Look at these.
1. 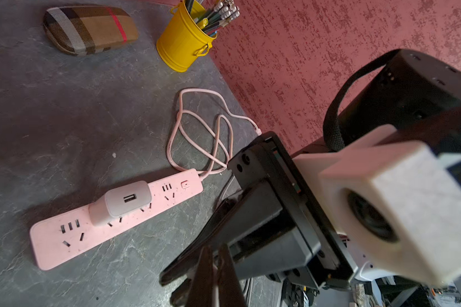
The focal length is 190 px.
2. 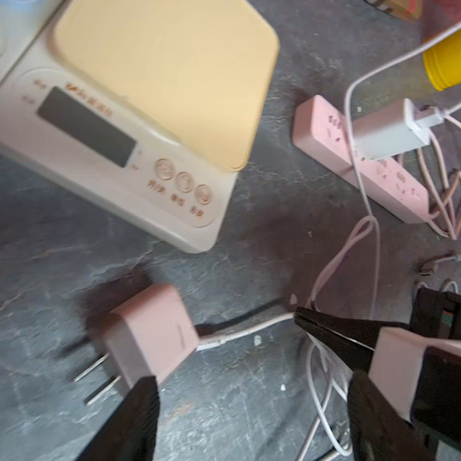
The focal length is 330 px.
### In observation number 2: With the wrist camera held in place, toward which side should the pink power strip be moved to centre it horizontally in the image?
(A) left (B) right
(A) left

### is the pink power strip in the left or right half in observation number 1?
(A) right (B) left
(B) left

